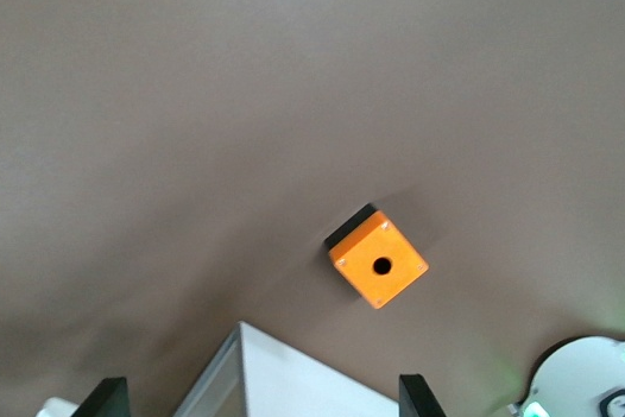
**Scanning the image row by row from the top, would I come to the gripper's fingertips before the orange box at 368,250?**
no

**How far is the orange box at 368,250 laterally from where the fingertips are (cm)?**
right by 9.2 cm

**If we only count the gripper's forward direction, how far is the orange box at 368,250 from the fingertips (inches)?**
about 12.4 in

